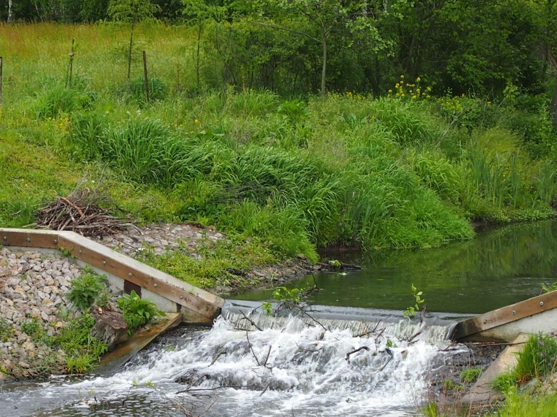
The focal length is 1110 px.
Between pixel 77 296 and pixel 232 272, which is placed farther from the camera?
pixel 232 272

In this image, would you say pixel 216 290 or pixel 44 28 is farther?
pixel 44 28

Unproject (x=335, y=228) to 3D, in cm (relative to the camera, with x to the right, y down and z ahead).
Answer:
(110, 39, 2157)

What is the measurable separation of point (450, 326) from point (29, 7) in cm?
4785

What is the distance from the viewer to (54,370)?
14.2 meters

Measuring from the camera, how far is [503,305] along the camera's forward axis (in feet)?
53.3

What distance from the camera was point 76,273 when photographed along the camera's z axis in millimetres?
15886

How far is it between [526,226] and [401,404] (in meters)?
13.3

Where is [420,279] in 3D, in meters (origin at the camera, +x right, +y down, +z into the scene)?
(2.38, 1.19, 18.65)

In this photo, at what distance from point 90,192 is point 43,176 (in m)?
1.14

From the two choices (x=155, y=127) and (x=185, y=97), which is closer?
(x=155, y=127)

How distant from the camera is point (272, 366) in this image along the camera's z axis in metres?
13.8

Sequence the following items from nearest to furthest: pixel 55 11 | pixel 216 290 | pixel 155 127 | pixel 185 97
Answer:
1. pixel 216 290
2. pixel 155 127
3. pixel 185 97
4. pixel 55 11

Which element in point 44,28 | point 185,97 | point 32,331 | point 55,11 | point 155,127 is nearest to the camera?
point 32,331

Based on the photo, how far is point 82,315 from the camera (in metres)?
15.2

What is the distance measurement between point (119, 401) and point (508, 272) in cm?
873

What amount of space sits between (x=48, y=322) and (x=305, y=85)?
15819mm

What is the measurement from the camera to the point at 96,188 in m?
19.1

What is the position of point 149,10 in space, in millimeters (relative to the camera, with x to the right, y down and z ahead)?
(-3162, -4858, 27494)

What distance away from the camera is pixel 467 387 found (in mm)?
12871

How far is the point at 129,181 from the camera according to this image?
20.5 meters

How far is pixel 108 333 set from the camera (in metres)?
15.0

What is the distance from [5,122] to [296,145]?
5.90m
